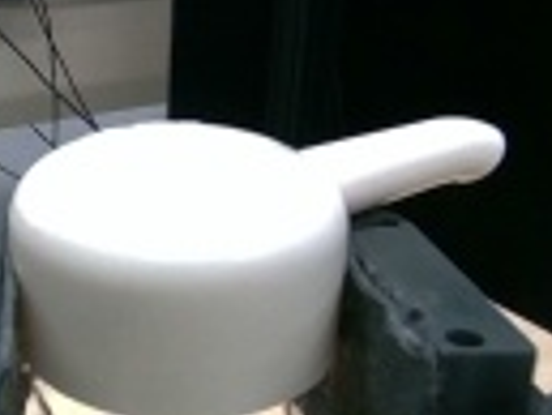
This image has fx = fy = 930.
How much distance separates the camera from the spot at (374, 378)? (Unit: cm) 9.3 cm
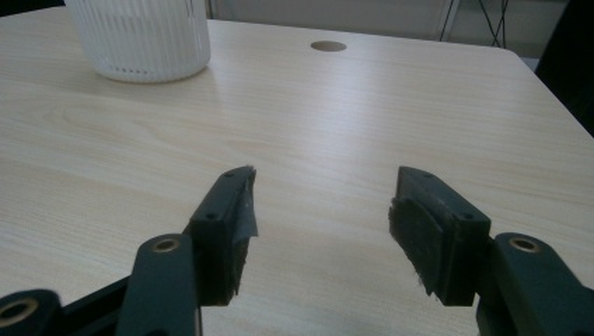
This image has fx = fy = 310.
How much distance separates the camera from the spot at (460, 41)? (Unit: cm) 146.9 cm
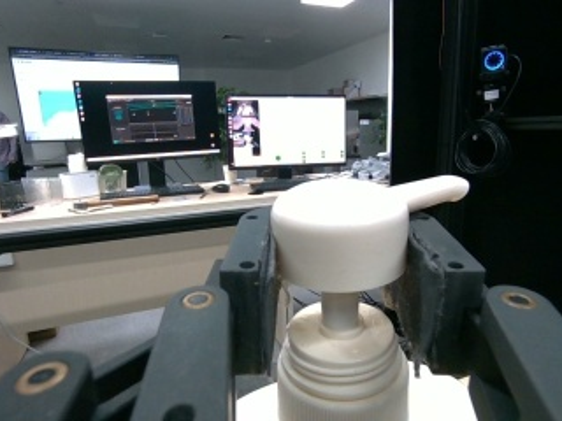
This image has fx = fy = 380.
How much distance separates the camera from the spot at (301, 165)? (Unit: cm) 192.3 cm
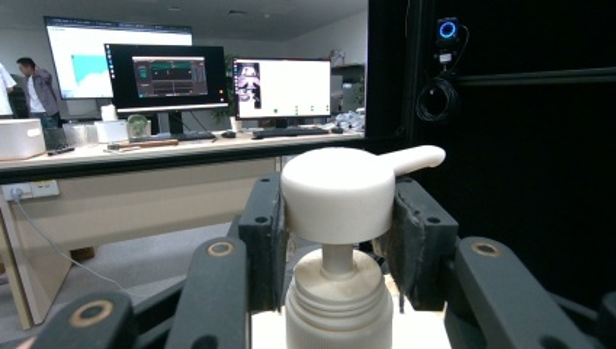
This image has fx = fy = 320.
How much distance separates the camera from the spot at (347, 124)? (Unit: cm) 197.5 cm
